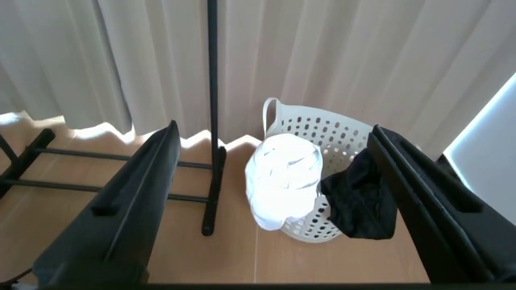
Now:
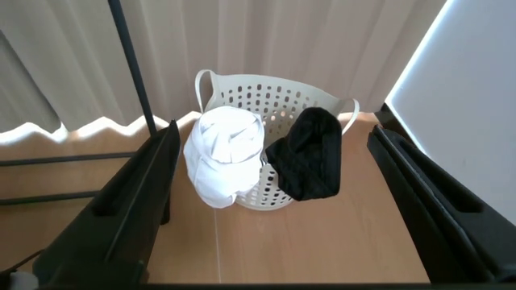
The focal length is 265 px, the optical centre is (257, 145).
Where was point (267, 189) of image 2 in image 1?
[314, 220]
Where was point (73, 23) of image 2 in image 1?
[166, 45]
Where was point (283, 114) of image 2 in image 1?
[336, 150]
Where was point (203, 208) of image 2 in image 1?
[248, 228]
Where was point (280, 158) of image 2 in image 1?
[336, 191]
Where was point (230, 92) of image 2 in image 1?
[289, 121]
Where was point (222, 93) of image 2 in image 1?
[282, 121]
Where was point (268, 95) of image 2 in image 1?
[325, 129]
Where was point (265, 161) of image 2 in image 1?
[320, 192]
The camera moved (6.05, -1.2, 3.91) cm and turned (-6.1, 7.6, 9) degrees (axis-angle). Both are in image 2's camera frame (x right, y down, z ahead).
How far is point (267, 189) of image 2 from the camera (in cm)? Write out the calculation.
In image 1: (314, 220)
Lens distortion: small
With the camera's turn undone = (314, 220) rotated by (6.1, -7.6, -9) degrees = (286, 182)
Parallax in x = 286 - 267 = 19 px
Pixels from centre = 286 - 257 = 29 px
Depth = (focal length · move right - pixels from centre · move ahead) / parallax = (265 · 6.05 - 29 · 3.91) / 19 = (1603.25 - 113.39) / 19 = 1489.86 / 19 = 78.4 cm
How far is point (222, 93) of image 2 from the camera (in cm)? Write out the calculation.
In image 1: (282, 121)
Lens distortion: small
With the camera's turn undone = (282, 121) rotated by (6.1, -7.6, -9) degrees = (241, 91)
Parallax in x = 241 - 222 = 19 px
Pixels from centre = 241 - 257 = -16 px
Depth = (focal length · move right - pixels from centre · move ahead) / parallax = (265 · 6.05 - (-16) · 3.91) / 19 = (1603.25 - (-62.56)) / 19 = 1665.81 / 19 = 87.7 cm
